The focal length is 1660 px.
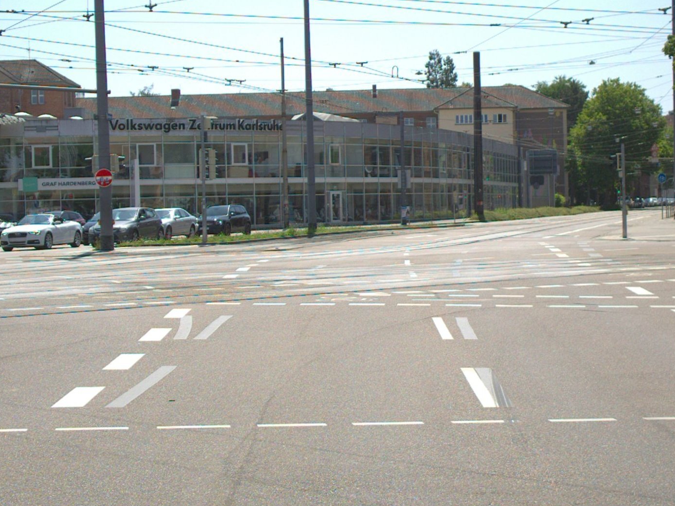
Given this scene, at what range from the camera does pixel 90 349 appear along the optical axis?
58.6 ft

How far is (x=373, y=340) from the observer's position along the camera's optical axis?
18.8m

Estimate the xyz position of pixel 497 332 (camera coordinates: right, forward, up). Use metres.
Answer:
(1.90, 19.85, -0.93)

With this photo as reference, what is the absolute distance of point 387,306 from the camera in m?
23.4

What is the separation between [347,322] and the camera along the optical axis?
2101 centimetres

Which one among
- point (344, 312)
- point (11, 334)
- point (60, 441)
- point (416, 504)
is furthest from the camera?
point (344, 312)

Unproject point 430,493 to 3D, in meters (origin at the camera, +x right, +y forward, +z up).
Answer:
(0.51, 9.07, -1.30)

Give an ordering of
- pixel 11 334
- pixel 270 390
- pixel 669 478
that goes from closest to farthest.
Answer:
pixel 669 478, pixel 270 390, pixel 11 334

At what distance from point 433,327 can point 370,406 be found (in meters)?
7.42

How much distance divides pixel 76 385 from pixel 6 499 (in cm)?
562

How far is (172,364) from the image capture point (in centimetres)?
1630

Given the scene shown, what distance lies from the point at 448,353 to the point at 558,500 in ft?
27.9

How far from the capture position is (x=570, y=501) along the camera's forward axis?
8861 millimetres

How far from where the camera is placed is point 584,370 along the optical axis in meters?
15.8

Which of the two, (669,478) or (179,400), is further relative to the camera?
(179,400)

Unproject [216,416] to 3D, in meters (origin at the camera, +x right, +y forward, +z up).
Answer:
(-0.90, 12.41, -1.22)

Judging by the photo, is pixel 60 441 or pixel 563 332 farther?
pixel 563 332

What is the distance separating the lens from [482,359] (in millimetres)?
16861

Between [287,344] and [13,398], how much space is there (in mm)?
5078

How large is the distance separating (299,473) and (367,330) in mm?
10323

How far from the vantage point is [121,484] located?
366 inches

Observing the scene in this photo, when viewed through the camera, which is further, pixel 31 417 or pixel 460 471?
pixel 31 417

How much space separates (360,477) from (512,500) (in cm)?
110
